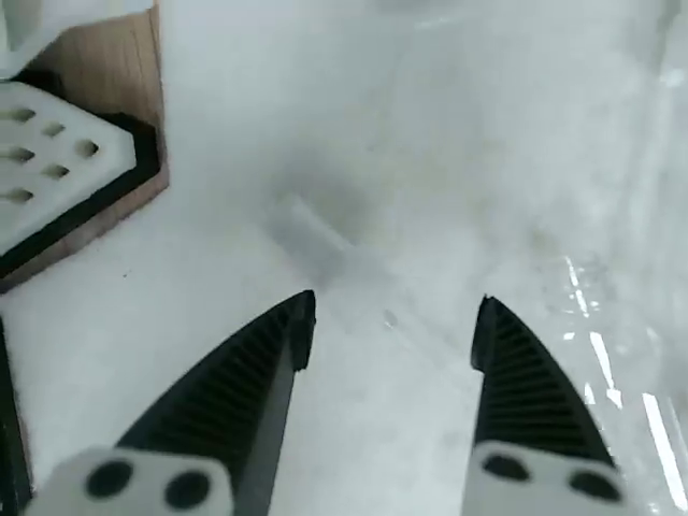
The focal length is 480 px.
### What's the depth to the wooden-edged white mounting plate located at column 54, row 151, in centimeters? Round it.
about 13 cm

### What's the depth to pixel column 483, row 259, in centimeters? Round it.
about 17 cm

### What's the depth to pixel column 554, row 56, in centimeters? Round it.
about 17 cm

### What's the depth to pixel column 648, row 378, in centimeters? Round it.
about 18 cm

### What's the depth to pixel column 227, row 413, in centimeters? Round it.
about 9 cm

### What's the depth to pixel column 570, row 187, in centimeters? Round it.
about 17 cm

